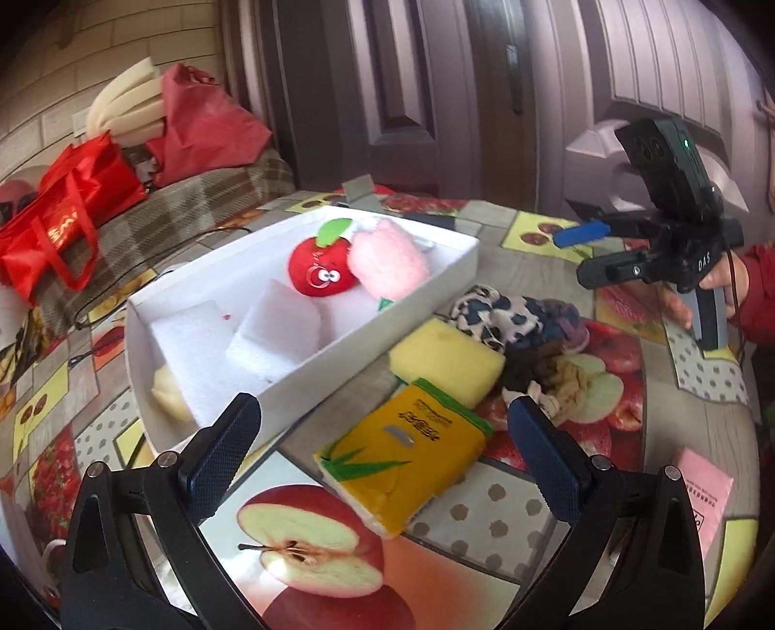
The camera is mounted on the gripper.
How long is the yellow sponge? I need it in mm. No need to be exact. 61 mm
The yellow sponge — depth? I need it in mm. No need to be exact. 173 mm
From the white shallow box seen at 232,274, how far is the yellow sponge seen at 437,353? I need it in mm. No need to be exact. 285 mm
